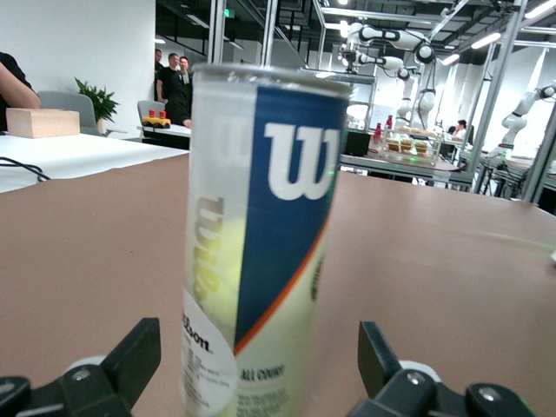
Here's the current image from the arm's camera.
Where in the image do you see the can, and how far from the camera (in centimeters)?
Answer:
column 255, row 252, 14 centimetres
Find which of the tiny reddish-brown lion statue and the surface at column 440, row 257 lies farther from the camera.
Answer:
I can't tell, because I don't see any tiny reddish-brown lion statue.
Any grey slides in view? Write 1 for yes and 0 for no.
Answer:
0
